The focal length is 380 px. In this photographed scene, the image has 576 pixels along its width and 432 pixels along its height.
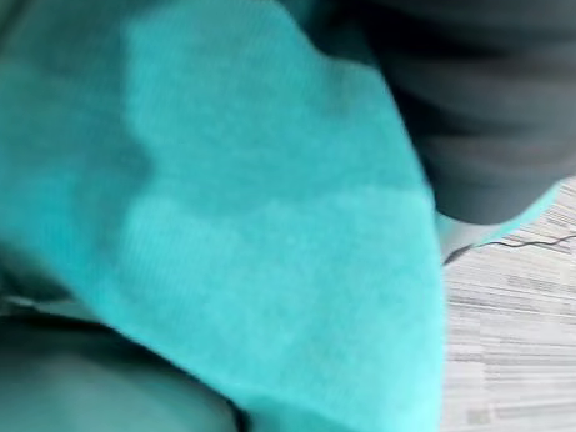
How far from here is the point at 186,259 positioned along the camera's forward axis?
2.73 inches

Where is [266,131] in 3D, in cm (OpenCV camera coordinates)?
(-0.4, -1.5, 6.8)

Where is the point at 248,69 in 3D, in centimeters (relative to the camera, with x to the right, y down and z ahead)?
(-0.7, -2.6, 6.6)

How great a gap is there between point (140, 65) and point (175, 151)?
0.051 ft

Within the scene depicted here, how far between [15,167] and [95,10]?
0.104 feet

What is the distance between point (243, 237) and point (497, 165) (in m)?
0.051

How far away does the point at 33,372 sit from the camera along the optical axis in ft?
0.270

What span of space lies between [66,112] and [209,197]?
0.096 feet

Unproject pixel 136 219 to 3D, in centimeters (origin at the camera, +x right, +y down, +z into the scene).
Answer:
(-2.7, 0.1, 6.8)

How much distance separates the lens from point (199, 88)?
2.64 inches

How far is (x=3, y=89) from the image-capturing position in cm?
6.8

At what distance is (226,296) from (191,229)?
0.046 feet

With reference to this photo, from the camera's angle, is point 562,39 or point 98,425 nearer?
point 562,39

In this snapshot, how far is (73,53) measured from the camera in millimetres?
66

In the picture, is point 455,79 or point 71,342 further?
point 71,342

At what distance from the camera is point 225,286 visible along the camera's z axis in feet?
0.229

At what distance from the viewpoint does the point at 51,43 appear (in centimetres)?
6.7

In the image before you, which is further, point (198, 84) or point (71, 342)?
point (71, 342)

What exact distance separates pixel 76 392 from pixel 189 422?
0.025 meters

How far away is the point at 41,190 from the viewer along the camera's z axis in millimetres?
70

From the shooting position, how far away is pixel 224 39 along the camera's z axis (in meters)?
0.066
